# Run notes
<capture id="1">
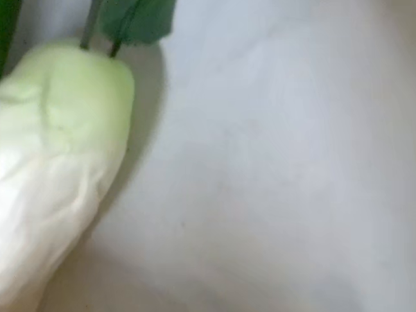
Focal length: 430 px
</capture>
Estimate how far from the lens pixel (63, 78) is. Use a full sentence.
The z-distance from the camera to pixel (63, 78) is 3.9 inches.
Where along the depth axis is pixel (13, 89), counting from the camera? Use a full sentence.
The camera sees pixel (13, 89) at a depth of 3.8 inches.
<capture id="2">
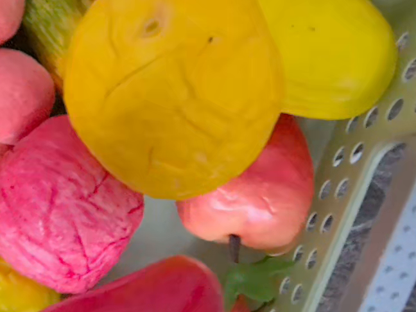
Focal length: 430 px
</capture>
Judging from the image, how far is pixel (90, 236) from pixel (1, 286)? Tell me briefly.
Straight-line distance, pixel (90, 236) to pixel (1, 286): 2.2 inches.
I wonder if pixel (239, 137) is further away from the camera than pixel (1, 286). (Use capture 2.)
No
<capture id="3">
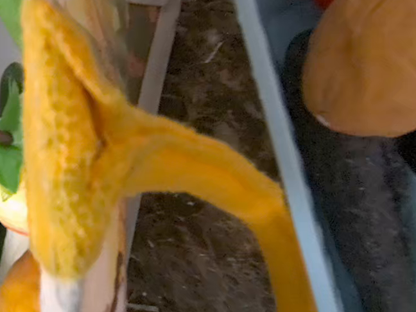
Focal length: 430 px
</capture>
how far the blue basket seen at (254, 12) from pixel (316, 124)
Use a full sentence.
The direct distance between the blue basket seen at (254, 12) and pixel (316, 124) works out to 2.5 inches.
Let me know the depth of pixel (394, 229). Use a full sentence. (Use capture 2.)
As far as I can tell, pixel (394, 229) is 6.3 inches from the camera.
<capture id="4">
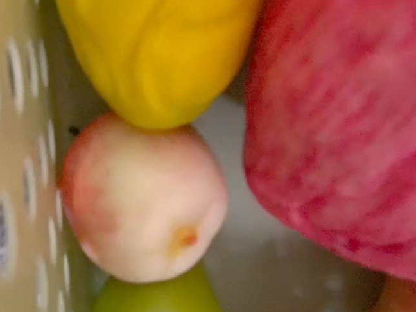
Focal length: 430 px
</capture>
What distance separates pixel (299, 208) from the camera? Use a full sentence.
The camera depth at pixel (299, 208) is 3.1 inches.
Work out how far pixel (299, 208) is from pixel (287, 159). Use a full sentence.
A straight line from pixel (299, 208) to pixel (287, 159) would be 0.3 inches long.
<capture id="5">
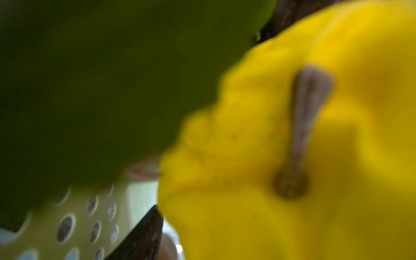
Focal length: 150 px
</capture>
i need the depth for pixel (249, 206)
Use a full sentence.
The depth of pixel (249, 206) is 2.4 inches.
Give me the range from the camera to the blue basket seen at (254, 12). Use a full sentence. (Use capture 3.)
The blue basket seen at (254, 12) appears at a camera distance of 6.8 inches.
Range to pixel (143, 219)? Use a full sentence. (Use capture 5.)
In camera coordinates, pixel (143, 219) has a depth of 3.0 inches.
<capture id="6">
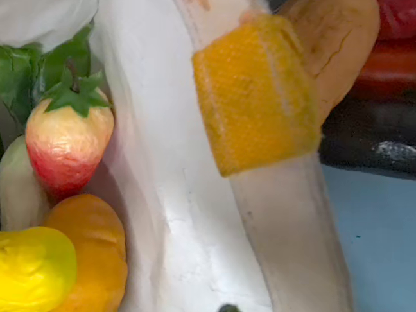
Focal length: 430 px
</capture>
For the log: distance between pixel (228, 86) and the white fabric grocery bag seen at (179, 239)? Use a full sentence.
Measured point to point, pixel (228, 86) and the white fabric grocery bag seen at (179, 239) are 3.0 inches apart.
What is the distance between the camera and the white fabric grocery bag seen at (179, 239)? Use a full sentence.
The z-distance from the camera to the white fabric grocery bag seen at (179, 239) is 7.6 inches.
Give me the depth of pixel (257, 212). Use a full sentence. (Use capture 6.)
Relative to the camera, pixel (257, 212) sits at a depth of 6.2 inches.
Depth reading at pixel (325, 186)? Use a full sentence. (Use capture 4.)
Pixel (325, 186) appears at a camera distance of 3.0 inches.
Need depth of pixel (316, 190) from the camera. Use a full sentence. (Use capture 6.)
The distance between the camera and pixel (316, 190) comes out to 5.7 inches.
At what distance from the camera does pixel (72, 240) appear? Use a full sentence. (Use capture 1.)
Pixel (72, 240) is at a depth of 4.1 inches.
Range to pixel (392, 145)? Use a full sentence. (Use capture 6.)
The depth of pixel (392, 145) is 11.0 inches.
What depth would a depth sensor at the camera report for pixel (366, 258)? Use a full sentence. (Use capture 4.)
In camera coordinates, pixel (366, 258) has a depth of 3.2 inches.
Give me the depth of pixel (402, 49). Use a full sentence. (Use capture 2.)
Along the camera's viewing axis, pixel (402, 49) is 8.2 inches out.
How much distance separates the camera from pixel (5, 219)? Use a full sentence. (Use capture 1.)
Measured from the camera, pixel (5, 219) is 3.6 inches away.
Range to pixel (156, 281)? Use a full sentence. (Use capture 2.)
The distance between the camera and pixel (156, 281) comes out to 3.5 inches.
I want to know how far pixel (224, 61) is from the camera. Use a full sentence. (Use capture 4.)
Pixel (224, 61) sits 3.1 inches from the camera.
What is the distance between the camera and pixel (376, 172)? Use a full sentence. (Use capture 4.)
From where the picture was taken, pixel (376, 172) is about 2.8 inches away.
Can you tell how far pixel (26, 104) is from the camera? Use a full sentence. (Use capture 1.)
In camera coordinates, pixel (26, 104) has a depth of 3.7 inches.
